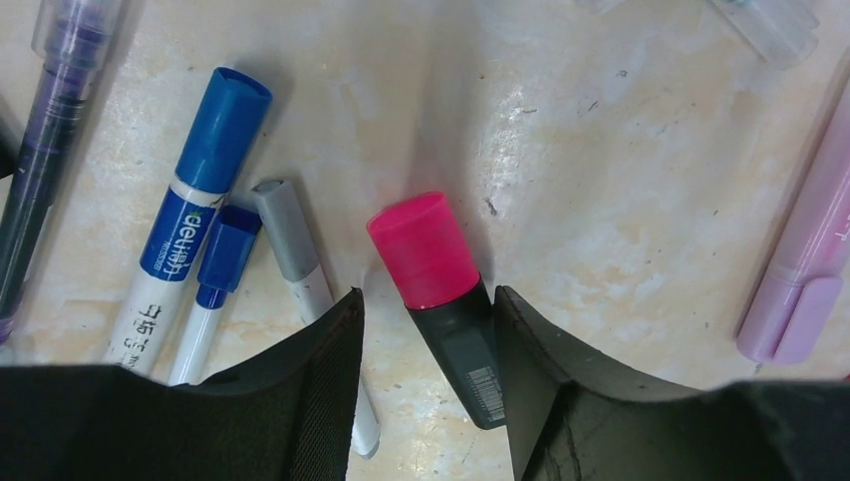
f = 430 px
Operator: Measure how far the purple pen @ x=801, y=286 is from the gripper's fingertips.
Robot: roughly 13.6 centimeters
